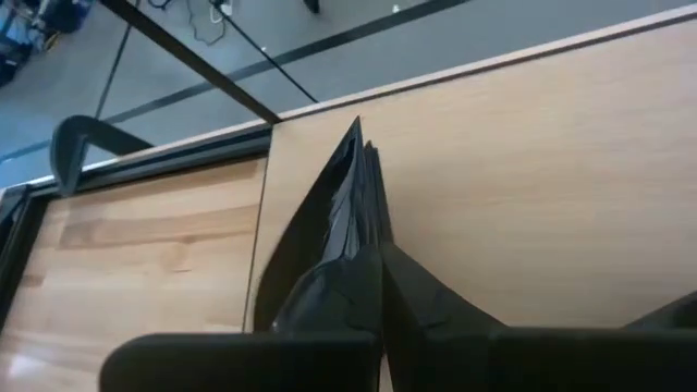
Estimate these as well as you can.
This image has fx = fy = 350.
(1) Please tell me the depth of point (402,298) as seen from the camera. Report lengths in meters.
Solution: 0.074 meters
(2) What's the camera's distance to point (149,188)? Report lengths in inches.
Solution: 14.2 inches
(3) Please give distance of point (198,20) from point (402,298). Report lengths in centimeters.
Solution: 261.1 centimeters
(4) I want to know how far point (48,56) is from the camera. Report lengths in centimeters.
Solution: 346.6 centimeters
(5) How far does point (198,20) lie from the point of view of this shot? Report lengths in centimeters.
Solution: 221.9 centimeters
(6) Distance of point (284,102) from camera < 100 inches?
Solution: yes
